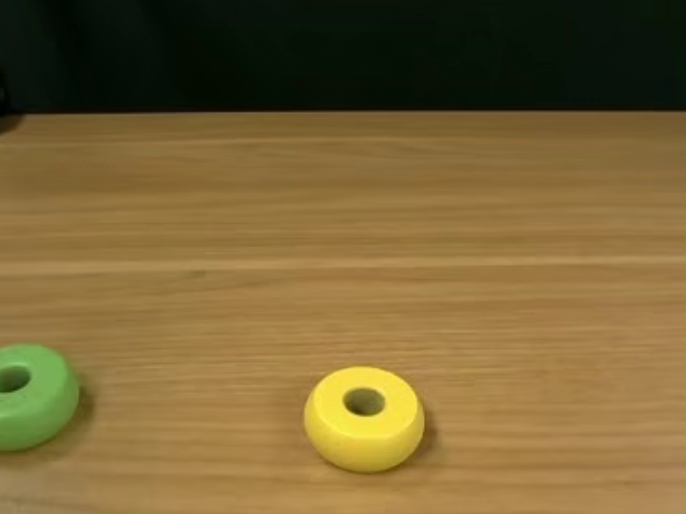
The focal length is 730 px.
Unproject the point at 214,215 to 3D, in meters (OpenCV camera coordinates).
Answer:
(-0.083, -0.026, 0.462)

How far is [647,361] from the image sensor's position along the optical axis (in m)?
0.36

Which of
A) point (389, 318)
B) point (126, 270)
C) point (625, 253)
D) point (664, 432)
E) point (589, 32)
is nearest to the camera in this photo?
point (664, 432)

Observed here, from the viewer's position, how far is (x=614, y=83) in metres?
0.72

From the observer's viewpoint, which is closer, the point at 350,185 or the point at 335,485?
the point at 335,485

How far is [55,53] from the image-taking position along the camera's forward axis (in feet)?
2.27

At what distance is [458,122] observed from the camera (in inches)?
23.87

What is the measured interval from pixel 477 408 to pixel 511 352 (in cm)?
4.7

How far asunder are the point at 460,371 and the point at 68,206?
0.28m

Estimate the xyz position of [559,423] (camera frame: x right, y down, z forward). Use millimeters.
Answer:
(94, 73, 320)

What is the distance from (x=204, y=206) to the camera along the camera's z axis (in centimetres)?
47.1

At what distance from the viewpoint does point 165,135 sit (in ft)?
1.85

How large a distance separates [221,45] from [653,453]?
537 mm

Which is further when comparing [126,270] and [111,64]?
[111,64]

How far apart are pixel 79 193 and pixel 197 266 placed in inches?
4.93

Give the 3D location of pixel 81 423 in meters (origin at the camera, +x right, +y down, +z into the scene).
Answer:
(-0.113, 0.072, 0.302)

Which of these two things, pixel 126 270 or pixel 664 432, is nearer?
pixel 664 432

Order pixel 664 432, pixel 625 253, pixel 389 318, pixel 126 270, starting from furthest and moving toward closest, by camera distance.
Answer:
pixel 625 253
pixel 126 270
pixel 389 318
pixel 664 432

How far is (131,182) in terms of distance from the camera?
0.50 meters

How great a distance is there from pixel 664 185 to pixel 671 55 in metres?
0.24

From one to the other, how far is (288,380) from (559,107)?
500mm

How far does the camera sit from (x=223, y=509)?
0.27 meters

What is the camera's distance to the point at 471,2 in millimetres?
681
